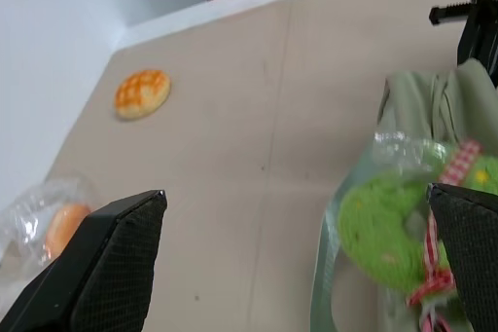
Let me know the depth of the green pouch. Roughly 234 mm.
Depth to the bun at x=143, y=92, please. Somewhere near 577 mm.
How broad is the bun at x=143, y=92? I'd put it at 90 mm.
